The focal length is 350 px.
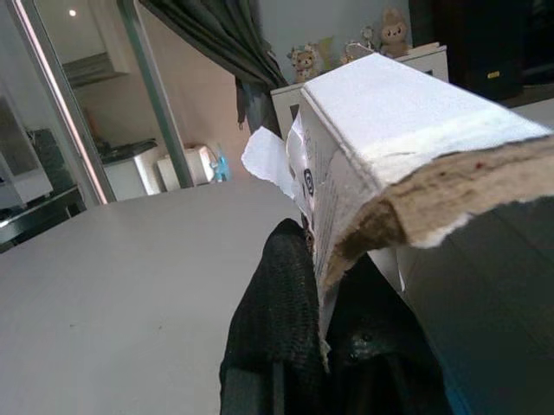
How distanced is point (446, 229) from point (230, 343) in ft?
0.139

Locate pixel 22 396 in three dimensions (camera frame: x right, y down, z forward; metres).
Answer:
(-0.202, 0.150, 0.277)

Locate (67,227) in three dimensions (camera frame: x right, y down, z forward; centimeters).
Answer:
(-46.8, 4.7, 77.3)

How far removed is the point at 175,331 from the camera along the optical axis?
0.309 m

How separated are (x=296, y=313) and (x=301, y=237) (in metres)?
0.020

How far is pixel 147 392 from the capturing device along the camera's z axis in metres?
0.248

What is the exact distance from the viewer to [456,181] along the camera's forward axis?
0.060m

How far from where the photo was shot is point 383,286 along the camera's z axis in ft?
0.218

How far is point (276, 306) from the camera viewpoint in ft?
0.202

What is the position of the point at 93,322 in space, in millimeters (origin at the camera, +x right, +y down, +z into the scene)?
(-188, 119, 356)

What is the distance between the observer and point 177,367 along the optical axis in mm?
265

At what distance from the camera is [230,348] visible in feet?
0.198

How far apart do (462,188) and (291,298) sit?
0.035m

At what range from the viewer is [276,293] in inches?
2.52

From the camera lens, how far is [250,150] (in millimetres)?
102
